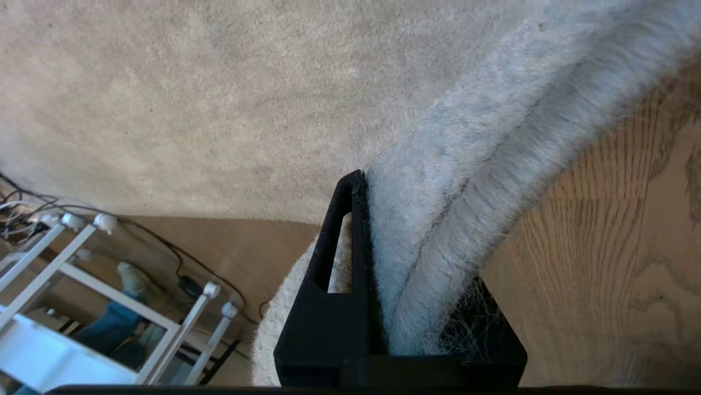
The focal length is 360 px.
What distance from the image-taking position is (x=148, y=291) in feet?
4.29

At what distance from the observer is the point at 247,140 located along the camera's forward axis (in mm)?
423

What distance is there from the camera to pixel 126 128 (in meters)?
0.51

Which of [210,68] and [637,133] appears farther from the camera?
[210,68]

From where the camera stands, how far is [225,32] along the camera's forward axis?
1.023 ft

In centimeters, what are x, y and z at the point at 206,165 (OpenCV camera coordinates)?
(-20.9, -5.2, 50.7)

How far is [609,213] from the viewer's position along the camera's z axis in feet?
0.97

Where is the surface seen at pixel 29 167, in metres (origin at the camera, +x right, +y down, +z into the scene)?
(-0.752, -0.080, 0.813)

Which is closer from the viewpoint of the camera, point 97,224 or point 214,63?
point 214,63

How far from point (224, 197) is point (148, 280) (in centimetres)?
97.3

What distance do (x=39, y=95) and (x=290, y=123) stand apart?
44.3 centimetres

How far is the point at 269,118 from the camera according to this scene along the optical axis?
0.38 meters

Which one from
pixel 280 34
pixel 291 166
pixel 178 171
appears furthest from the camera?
pixel 178 171

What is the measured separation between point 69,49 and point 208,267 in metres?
0.62

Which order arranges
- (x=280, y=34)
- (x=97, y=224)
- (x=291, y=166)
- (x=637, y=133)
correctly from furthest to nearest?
1. (x=97, y=224)
2. (x=291, y=166)
3. (x=280, y=34)
4. (x=637, y=133)

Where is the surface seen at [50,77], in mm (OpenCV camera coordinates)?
(-414, -169, 478)

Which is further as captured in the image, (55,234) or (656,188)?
(55,234)

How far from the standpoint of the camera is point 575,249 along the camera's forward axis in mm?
345

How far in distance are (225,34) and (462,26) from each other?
0.672 ft

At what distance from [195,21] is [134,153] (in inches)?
13.08

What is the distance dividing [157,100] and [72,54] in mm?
112

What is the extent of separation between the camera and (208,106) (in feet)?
1.31

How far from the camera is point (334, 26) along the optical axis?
0.27m
